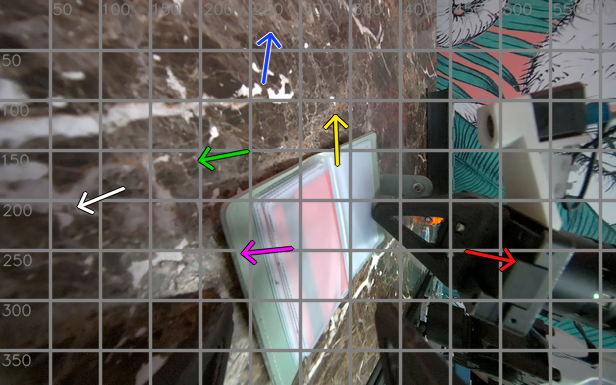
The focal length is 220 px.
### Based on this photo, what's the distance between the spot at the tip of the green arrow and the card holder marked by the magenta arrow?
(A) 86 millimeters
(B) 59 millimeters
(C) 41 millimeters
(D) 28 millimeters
C

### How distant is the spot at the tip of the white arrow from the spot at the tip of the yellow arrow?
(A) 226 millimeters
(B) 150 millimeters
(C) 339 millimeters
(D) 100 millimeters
B

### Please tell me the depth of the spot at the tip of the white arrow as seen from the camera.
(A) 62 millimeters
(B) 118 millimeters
A

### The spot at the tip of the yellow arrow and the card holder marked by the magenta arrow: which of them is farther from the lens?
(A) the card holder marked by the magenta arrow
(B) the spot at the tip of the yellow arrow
B

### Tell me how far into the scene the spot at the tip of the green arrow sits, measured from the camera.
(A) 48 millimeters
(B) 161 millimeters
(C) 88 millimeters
C

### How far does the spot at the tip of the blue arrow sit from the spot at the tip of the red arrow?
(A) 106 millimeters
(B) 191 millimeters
B

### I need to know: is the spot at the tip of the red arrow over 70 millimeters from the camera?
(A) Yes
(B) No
A

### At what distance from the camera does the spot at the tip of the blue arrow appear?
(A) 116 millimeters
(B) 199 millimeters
A

